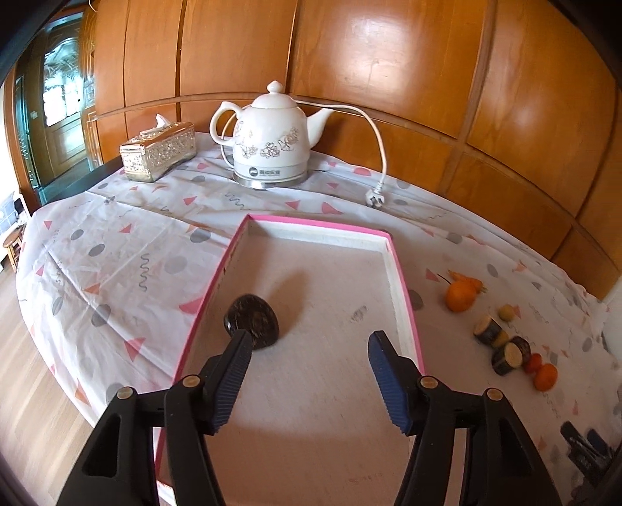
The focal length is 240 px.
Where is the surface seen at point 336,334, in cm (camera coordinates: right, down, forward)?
(2.6, 5.9, 21.6)

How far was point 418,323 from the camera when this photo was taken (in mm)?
238

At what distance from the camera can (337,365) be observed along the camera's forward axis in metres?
0.19

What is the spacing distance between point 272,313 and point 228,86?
1.921 ft

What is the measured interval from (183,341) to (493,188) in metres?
0.59

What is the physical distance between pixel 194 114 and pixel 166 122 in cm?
15.9

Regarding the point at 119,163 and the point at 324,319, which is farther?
the point at 119,163

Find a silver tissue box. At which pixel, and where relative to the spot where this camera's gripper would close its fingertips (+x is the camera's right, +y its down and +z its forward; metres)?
[157,150], offset (-0.326, -0.293, 0.260)

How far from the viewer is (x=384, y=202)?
0.43 m

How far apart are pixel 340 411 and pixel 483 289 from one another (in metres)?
0.28

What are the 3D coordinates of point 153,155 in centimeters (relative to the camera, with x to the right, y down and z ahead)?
(-33.2, -24.5, 38.7)

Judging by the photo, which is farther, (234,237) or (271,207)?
(271,207)

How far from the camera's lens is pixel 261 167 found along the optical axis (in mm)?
383

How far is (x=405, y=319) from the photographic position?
0.21 meters

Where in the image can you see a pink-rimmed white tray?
(400, 280)

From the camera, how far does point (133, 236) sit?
287mm

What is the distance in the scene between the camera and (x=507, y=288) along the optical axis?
308mm

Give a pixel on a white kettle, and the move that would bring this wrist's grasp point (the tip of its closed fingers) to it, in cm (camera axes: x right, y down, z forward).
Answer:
[269,136], offset (-6.4, -25.5, 21.6)

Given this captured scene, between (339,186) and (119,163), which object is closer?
(339,186)

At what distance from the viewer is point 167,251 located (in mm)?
272
